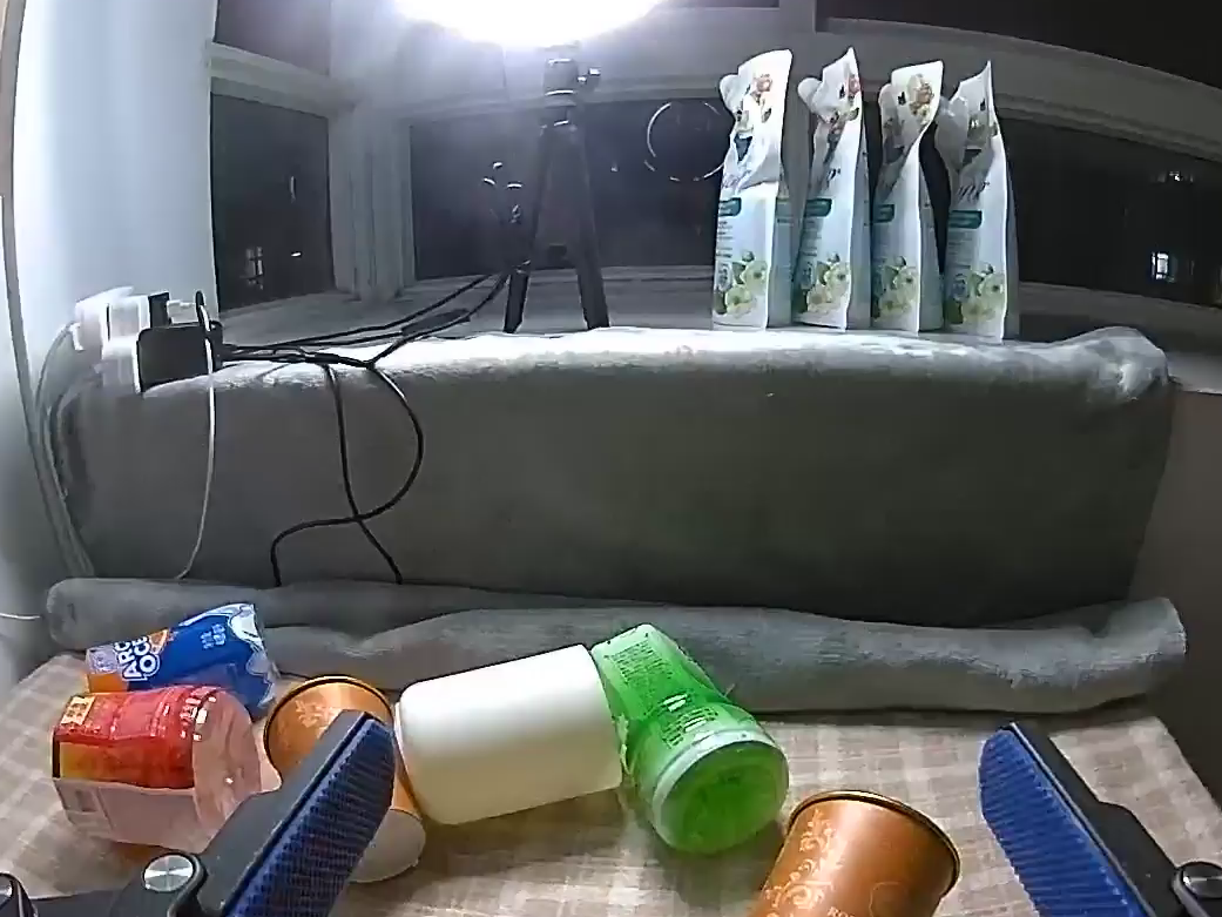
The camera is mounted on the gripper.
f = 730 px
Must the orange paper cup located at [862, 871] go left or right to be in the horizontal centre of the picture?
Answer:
left
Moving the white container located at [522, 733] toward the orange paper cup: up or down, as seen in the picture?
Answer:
down
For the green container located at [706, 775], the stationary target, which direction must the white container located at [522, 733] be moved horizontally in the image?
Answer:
right
